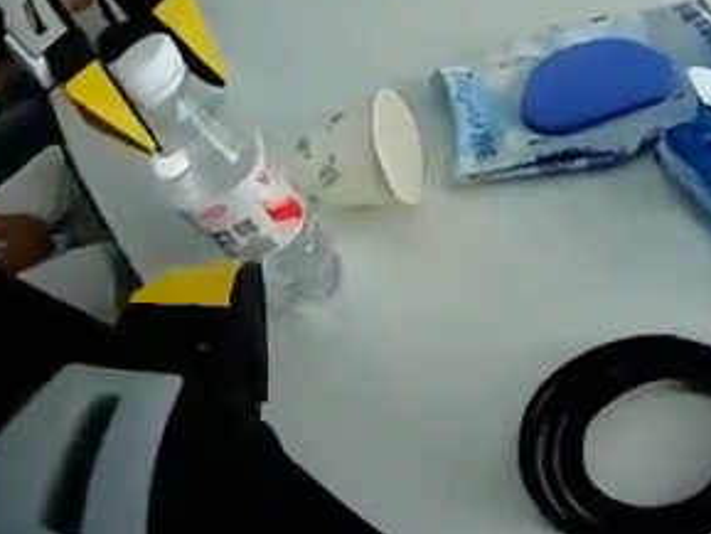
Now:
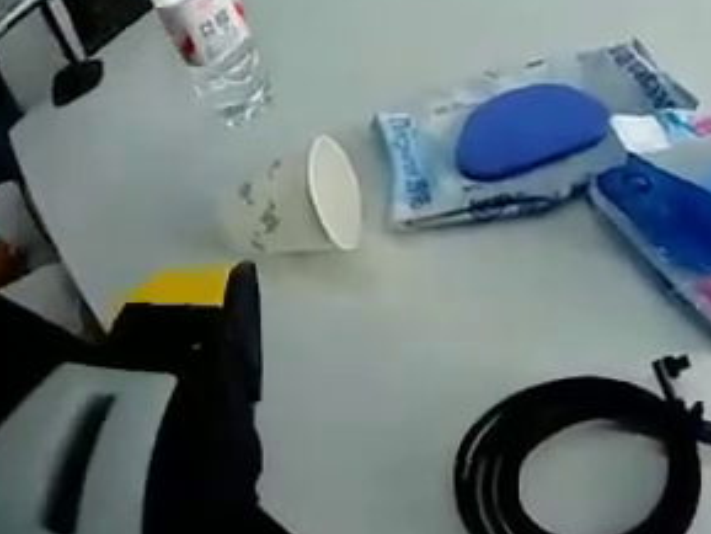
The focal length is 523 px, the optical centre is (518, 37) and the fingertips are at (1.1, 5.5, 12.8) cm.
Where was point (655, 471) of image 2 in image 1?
out of view
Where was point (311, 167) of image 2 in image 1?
[374, 121]
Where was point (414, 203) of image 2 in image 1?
[479, 156]
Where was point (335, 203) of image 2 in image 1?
[397, 156]
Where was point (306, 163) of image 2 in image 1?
[368, 116]
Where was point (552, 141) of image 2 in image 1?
[619, 96]
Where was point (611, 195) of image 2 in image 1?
[680, 151]
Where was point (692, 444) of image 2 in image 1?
out of view
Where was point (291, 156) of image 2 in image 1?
[352, 109]
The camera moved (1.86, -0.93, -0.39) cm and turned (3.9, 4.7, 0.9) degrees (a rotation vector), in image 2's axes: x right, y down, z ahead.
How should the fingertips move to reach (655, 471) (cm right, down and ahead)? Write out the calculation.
In image 1: out of view, so can't triangulate
Estimated depth ~ 18.0 cm
Right of the camera ~ 6.6 cm
Down from the camera ~ 20.8 cm
Offset = (right, down, depth) - fingertips = (6.6, 20.8, 18.0) - (1.1, 5.5, 12.8) = (5.5, 15.3, 5.2) cm
Would the fingertips close on that exact spot? no
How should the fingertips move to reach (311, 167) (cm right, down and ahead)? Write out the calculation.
In image 1: (374, 121)
Lens distortion: too large to triangulate
Estimated depth ~ 30.4 cm
Right of the camera ~ -13.1 cm
Down from the camera ~ 8.2 cm
Offset = (right, down, depth) - fingertips = (-13.1, 8.2, 30.4) - (1.1, 5.5, 12.8) = (-14.2, 2.7, 17.6) cm
Would the fingertips close on that exact spot? no
